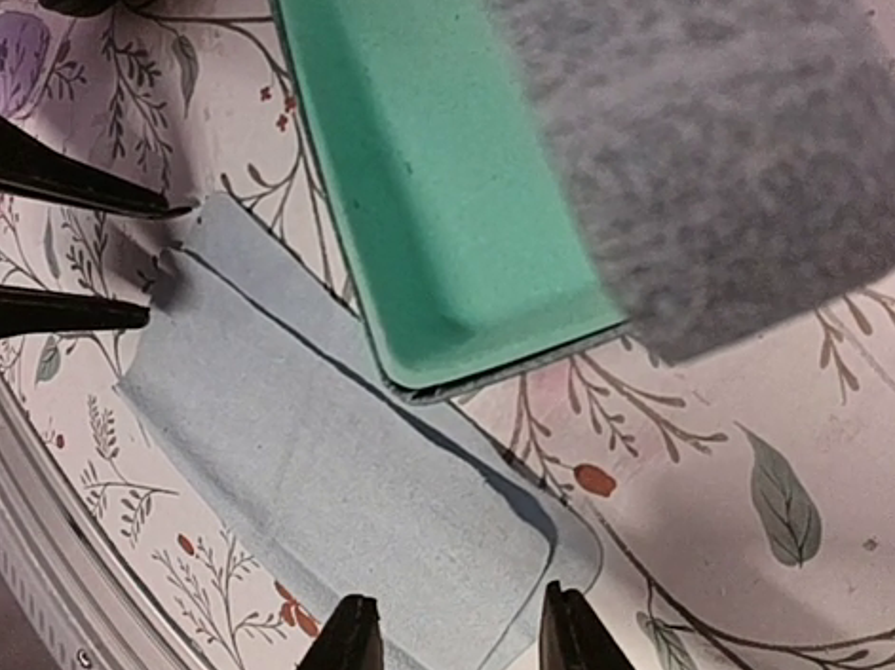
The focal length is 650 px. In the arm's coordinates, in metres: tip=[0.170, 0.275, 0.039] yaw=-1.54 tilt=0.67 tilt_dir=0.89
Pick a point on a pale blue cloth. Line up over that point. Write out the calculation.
Pale blue cloth: pixel (354, 490)
Spot straight below the gripper: (540, 549)
Offset right in the image ≈ -0.046 m
Offset up in the image ≈ 0.005 m
Image right, in the arm's axes = (cos(yaw), sin(yaw)) = (cos(-1.54), sin(-1.54)) = (0.031, -1.000)
Image up, in the arm's axes = (-sin(yaw), cos(yaw)) = (1.000, 0.031)
Move = offset right × image right + offset up × image up = -0.046 × (0.031, -1.000) + 0.005 × (1.000, 0.031) = (0.004, 0.046) m
New position = tip + move = (0.170, 0.275) + (0.004, 0.046) = (0.174, 0.321) m
Length of the move = √(0.004² + 0.046²) = 0.046 m
Lined up before moving (within 0.02 m)? 0.046 ≥ 0.02, so no
